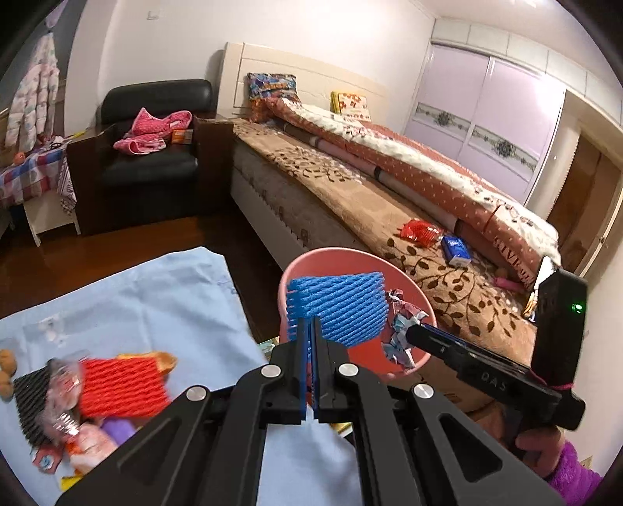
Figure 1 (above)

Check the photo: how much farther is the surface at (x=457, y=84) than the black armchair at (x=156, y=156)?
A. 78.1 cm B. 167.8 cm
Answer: A.
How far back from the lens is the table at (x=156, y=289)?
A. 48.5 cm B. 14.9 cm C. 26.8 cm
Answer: C.
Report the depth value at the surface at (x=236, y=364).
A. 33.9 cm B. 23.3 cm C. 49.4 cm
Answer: B.
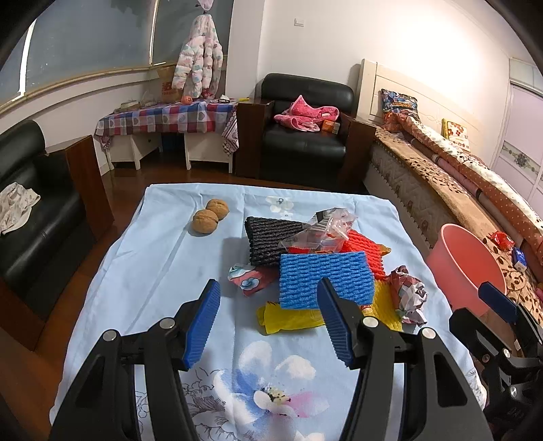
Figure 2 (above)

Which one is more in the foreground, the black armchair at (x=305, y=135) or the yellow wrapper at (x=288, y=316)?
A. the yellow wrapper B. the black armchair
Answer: A.
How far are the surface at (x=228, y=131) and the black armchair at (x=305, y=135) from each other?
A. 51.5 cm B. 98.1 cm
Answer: A.
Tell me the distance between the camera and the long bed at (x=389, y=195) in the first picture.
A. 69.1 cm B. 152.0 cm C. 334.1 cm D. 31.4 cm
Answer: A.
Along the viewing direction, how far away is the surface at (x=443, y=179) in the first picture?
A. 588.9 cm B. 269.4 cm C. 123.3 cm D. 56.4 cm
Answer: D.
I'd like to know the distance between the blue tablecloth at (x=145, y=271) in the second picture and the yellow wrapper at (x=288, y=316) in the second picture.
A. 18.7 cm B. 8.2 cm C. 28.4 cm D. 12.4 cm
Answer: A.
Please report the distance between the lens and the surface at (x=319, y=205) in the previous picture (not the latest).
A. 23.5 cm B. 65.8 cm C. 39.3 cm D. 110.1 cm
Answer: B.
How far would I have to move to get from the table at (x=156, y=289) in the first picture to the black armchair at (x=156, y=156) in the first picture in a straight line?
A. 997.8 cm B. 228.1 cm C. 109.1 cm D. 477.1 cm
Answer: C.
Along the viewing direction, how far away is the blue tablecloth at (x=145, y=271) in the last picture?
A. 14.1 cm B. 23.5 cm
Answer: B.
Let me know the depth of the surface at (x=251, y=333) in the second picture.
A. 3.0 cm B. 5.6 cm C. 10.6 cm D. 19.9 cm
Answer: D.
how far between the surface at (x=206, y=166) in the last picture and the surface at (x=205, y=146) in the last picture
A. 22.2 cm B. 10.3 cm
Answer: A.
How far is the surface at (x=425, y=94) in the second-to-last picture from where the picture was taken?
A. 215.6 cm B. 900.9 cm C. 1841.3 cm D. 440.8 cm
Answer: A.
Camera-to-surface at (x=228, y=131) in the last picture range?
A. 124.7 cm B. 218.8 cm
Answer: A.
